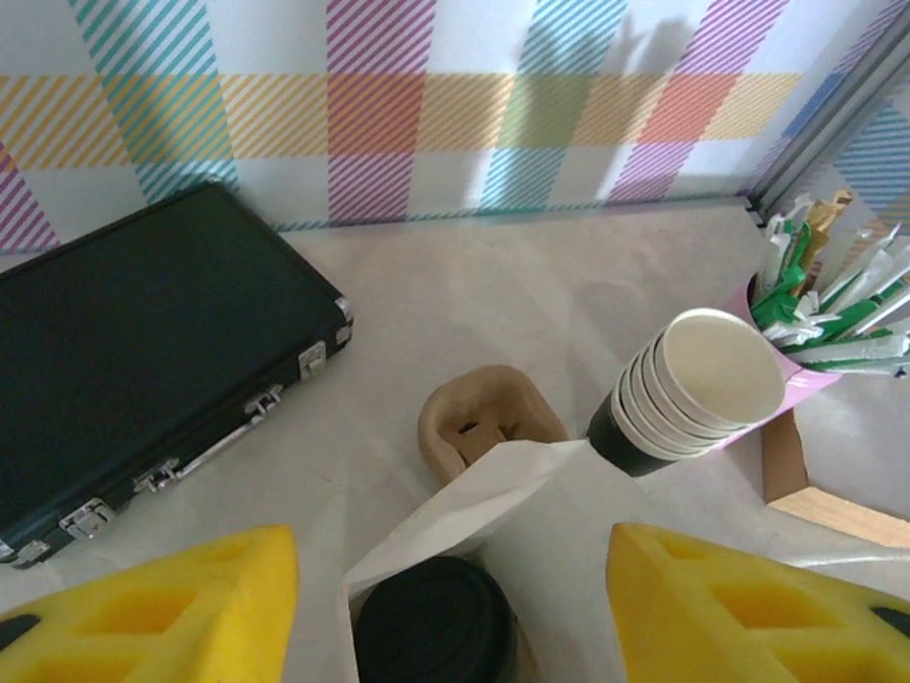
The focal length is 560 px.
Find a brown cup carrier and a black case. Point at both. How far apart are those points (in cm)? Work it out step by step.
Brown cup carrier: at (488, 406), depth ≈ 47.2 cm
Black case: at (157, 335), depth ≈ 43.0 cm
Offset across the image ≈ 26.6 cm
Depth offset = 47.2 − 43.0 = 4.2 cm
Straight-line distance = √(offset across the image² + depth offset²) = √(26.6² + 4.2²) = 26.9 cm
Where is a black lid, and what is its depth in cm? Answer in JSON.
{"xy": [434, 622], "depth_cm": 28.8}
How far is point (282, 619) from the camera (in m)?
0.087
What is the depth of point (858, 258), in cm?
42.9
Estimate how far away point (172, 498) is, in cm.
43.3
